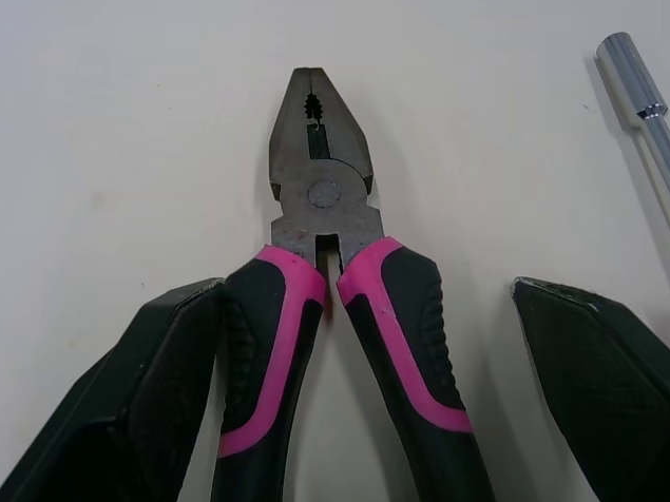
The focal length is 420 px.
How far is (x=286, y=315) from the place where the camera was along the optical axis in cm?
8.3

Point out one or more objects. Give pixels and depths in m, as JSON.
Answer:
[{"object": "pliers", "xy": [321, 198], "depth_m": 0.099}]

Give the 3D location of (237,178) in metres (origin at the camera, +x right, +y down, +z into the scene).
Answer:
(-0.027, -0.020, 0.118)

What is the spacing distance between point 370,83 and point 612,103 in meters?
0.075

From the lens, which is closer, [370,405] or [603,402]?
[603,402]

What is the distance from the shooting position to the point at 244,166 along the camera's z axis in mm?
119

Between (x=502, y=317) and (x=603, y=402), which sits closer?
(x=603, y=402)

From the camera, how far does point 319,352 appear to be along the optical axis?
0.096 metres

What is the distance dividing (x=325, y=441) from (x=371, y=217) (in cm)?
5.0

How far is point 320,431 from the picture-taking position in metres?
0.089

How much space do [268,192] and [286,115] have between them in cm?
2.1

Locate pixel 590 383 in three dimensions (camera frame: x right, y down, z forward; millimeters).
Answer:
(44, 23, 70)

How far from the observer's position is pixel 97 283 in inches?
4.18

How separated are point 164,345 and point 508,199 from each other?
94 mm

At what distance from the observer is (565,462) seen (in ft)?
0.286

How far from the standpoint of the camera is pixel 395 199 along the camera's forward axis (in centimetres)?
11.4

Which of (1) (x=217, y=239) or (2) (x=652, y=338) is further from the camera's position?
(1) (x=217, y=239)

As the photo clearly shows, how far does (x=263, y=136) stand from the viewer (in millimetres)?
123
